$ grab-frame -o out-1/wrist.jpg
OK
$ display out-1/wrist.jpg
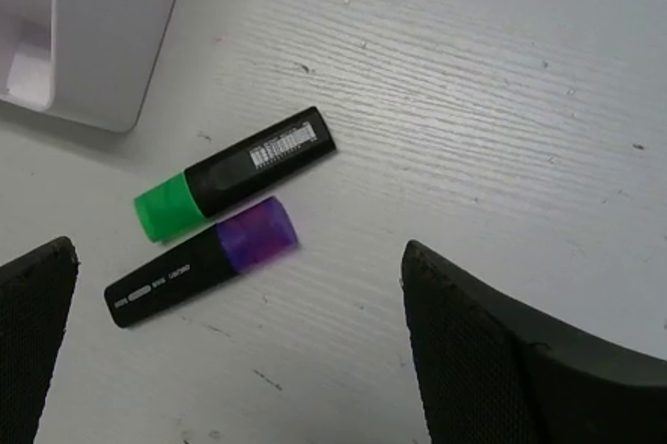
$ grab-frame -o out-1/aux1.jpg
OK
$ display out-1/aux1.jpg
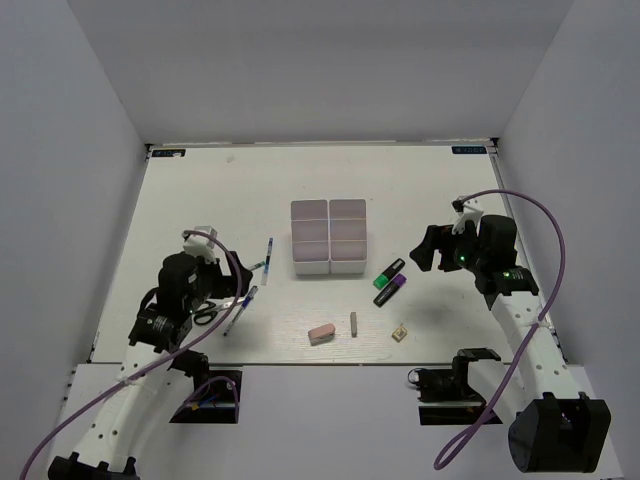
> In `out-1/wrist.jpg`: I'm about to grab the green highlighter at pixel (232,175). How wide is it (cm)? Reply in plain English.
To grasp the green highlighter at pixel (232,175), the gripper must open about 2.5 cm.
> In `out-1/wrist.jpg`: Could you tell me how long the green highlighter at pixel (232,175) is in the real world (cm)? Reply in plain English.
The object referred to as the green highlighter at pixel (232,175) is roughly 10.4 cm long.
